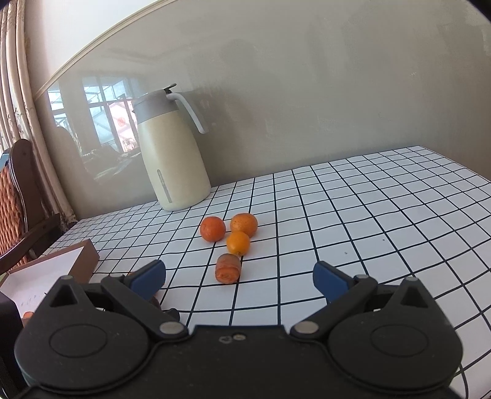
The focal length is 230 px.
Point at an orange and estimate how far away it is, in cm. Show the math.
Pixel: (242, 222)
Edges: (231, 219), (257, 227)
Size in pixels = √((257 - 231)² + (227 - 219)²) = 27 px
Physical size ≈ 3.8 cm
Depth = focal length × physical size / size in pixels = 230 × 3.8 / 27 = 32.4 cm
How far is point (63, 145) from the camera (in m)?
0.619
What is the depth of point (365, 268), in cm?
20.6
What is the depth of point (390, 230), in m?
0.243
